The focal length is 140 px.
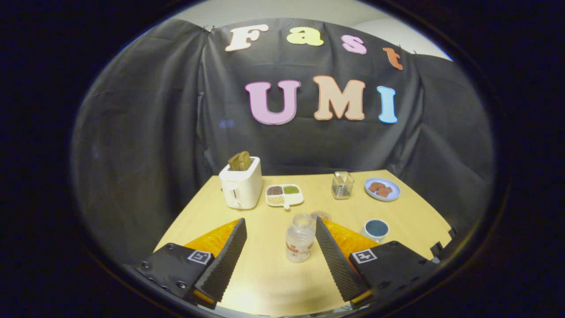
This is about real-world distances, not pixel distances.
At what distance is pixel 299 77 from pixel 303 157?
54.8 centimetres

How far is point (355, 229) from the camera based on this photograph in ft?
1.284

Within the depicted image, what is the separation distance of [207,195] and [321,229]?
618mm

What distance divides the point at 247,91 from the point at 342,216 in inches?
33.31

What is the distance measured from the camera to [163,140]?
0.545 meters

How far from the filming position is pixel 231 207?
0.491m

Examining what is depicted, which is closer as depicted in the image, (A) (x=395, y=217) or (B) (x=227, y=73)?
(A) (x=395, y=217)

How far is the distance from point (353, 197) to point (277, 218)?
13.45 inches

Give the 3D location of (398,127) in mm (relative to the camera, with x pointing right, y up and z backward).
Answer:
(807, 306, -770)

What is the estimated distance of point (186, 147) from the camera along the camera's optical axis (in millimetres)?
679

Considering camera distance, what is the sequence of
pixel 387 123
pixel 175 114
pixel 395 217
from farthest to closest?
pixel 387 123 > pixel 175 114 > pixel 395 217

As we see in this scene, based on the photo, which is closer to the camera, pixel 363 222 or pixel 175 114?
pixel 363 222

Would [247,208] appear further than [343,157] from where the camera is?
No

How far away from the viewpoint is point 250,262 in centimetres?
28.9

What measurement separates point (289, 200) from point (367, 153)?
26.21 inches

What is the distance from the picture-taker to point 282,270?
268mm

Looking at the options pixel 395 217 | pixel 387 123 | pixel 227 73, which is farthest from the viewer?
pixel 387 123

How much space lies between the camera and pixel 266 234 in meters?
0.393

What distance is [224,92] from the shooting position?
69.3cm

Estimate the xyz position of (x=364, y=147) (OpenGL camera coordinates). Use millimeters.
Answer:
(517, 127, -845)

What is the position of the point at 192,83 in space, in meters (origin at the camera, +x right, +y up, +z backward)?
(-0.558, 0.556, -0.594)

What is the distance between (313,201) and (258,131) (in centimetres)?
53.6

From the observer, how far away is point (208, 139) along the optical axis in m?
0.787
